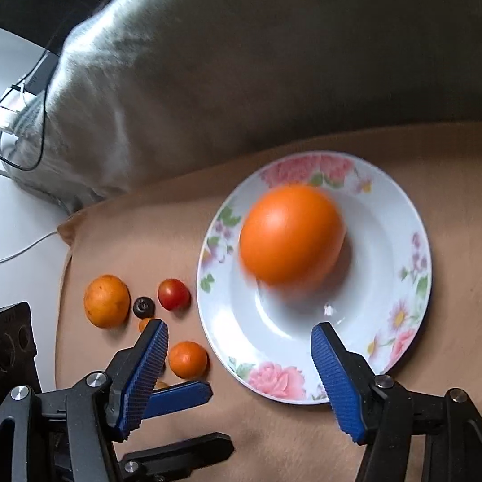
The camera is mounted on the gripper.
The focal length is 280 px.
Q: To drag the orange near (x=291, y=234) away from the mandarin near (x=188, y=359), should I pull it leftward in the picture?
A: no
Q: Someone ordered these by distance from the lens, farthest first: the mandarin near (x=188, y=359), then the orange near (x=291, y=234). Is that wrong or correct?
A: correct
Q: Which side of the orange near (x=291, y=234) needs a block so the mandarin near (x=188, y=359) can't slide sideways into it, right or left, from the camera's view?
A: left
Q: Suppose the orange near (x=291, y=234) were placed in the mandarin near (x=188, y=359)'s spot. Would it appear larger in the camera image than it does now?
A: no
